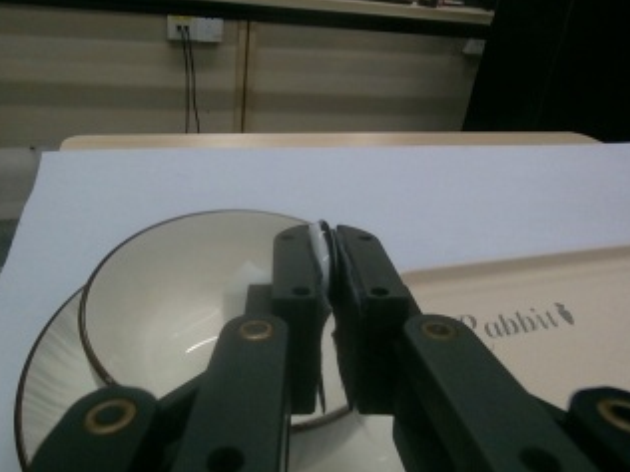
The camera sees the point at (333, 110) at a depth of 163 centimetres.
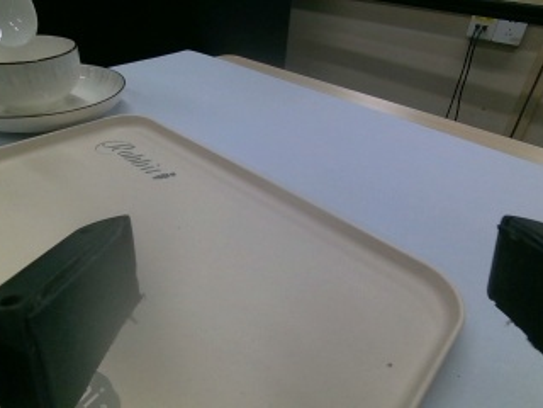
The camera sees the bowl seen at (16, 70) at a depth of 35 centimetres.
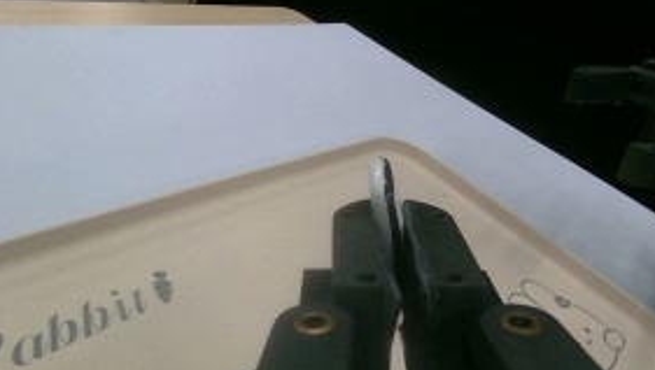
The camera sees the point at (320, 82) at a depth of 50 centimetres.
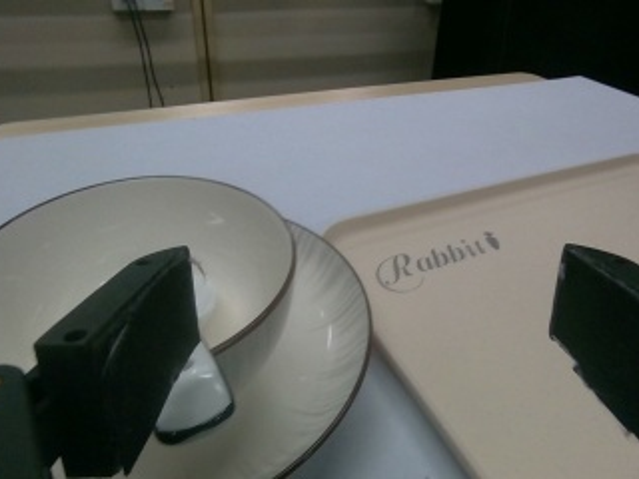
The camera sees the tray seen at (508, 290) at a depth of 26 centimetres.
